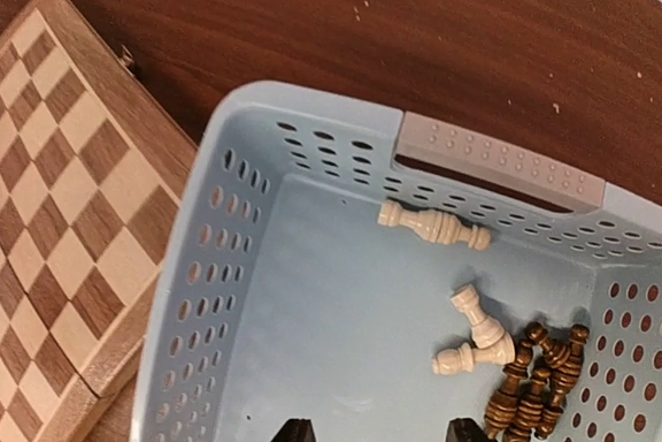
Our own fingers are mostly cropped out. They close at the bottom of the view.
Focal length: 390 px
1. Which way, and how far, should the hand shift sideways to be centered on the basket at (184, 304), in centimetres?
Left 7.3 cm.
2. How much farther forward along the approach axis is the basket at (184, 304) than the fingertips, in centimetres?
Roughly 4.9 cm.
